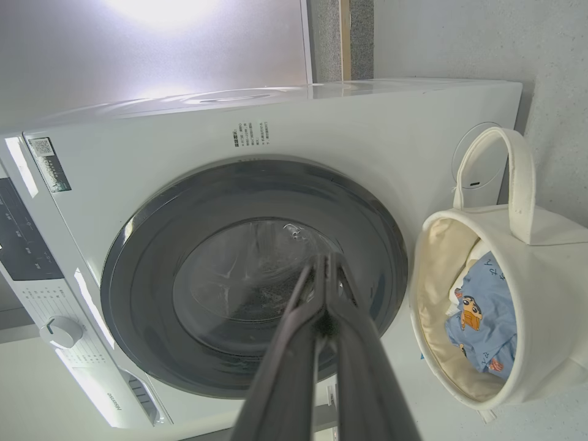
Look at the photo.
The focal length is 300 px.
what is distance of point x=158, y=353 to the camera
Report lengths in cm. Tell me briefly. 51cm or so.
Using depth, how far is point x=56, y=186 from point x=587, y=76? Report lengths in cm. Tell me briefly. Just about 70cm.
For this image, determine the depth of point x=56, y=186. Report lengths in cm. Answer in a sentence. The camera is 39cm from point x=56, y=186.
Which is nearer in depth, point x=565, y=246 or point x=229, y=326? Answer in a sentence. It looks like point x=565, y=246 is nearer.
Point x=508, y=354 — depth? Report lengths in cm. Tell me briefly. Maybe 37cm.
